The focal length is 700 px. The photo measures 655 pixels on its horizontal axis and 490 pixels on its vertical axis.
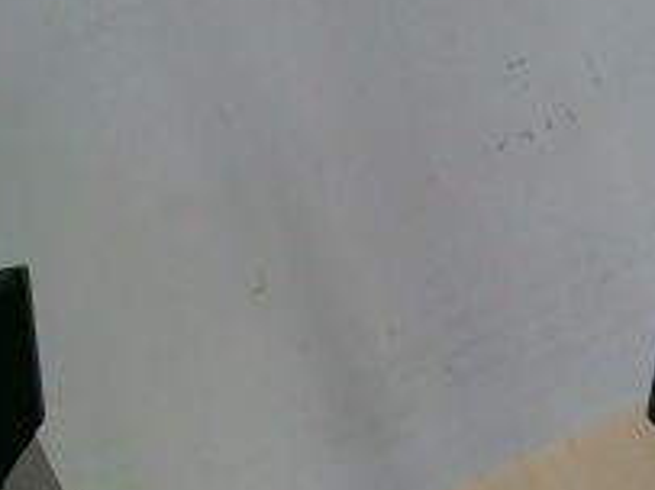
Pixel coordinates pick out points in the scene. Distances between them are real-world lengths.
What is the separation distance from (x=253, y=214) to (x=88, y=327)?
0.249 ft

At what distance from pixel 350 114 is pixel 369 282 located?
6.5 cm

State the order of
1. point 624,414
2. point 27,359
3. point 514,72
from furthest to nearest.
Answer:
point 624,414, point 514,72, point 27,359

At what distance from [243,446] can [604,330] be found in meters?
0.151

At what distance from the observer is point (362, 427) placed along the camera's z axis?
0.909 feet

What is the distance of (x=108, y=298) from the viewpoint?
26.1 centimetres

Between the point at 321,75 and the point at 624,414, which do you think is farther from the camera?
the point at 624,414

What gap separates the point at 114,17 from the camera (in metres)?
0.255

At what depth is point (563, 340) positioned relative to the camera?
0.935ft

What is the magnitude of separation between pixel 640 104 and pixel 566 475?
159 mm

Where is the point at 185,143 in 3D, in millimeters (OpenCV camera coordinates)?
(-54, -38, 261)

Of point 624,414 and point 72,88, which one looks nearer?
point 72,88

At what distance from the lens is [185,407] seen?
0.268 metres

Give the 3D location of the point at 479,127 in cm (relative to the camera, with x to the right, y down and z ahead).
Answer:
(5.8, -4.5, 27.5)

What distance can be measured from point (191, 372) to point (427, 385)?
92mm

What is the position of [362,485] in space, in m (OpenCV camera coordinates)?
(0.014, 0.096, 0.279)

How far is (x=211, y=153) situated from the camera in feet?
0.862

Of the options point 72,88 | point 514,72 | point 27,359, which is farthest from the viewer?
point 514,72

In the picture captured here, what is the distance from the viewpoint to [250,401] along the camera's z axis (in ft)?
0.888

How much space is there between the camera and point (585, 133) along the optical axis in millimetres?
281

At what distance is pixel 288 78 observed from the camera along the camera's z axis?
0.868 feet

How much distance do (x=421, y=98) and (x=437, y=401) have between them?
119 mm

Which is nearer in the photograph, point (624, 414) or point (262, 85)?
point (262, 85)
